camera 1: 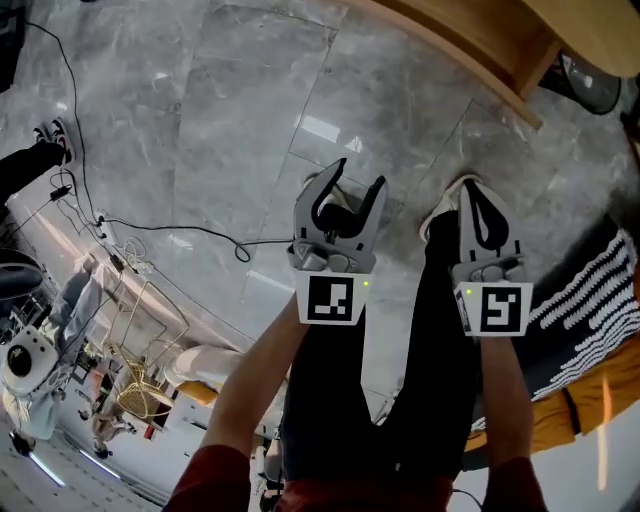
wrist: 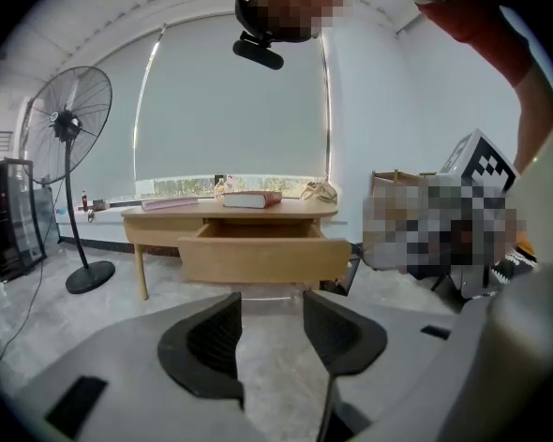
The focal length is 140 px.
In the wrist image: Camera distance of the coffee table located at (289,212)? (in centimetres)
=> 42.9 cm.
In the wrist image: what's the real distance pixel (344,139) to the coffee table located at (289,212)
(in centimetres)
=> 90.1 cm.
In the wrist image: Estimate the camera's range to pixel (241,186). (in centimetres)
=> 116.9 cm.
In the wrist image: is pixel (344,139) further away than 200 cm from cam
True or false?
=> False.
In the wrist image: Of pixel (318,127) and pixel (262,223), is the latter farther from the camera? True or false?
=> False.
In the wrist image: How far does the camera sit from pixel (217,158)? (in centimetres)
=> 100.9 cm.
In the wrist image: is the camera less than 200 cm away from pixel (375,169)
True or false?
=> True.
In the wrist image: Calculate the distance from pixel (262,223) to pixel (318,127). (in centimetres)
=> 103.3 cm.
